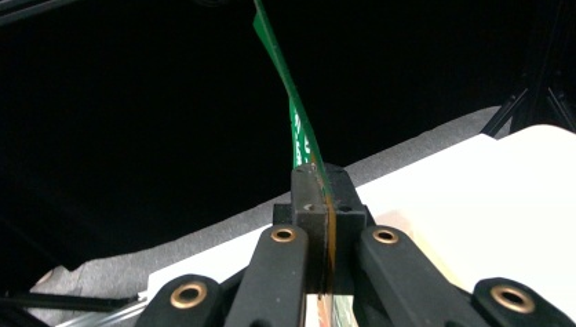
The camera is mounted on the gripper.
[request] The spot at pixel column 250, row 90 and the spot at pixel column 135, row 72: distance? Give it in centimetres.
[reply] about 31 centimetres
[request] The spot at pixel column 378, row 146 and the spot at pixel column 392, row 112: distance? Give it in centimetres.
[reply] about 14 centimetres
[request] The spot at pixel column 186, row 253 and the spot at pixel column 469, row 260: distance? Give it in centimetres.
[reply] about 113 centimetres
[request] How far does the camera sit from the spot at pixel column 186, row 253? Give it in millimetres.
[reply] about 1211 millimetres
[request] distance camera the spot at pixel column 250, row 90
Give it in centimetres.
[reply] about 88 centimetres
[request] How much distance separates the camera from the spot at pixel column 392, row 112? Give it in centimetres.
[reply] about 105 centimetres
